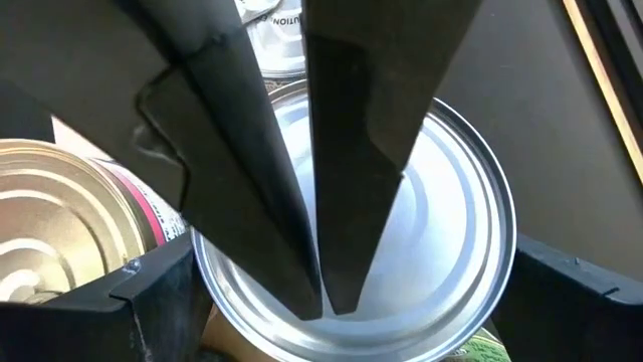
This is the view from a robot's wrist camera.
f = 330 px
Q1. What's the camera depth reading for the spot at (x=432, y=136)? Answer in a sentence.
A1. The distance from the camera to the spot at (x=432, y=136) comes out to 8.8 centimetres.

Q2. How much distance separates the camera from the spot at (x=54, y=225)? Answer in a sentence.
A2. The camera sees the spot at (x=54, y=225) at a depth of 10.2 centimetres.

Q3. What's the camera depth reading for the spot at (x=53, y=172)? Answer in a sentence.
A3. The camera is separated from the spot at (x=53, y=172) by 10.4 centimetres.

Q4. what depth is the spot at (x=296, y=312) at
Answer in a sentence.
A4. The spot at (x=296, y=312) is at a depth of 7.3 centimetres.

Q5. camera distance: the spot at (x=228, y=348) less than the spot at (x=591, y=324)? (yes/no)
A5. no

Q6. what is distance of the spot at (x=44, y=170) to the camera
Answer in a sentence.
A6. The spot at (x=44, y=170) is at a depth of 10.4 centimetres.

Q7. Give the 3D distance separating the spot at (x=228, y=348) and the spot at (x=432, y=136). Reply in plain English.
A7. Straight-line distance, the spot at (x=228, y=348) to the spot at (x=432, y=136): 15.6 centimetres.

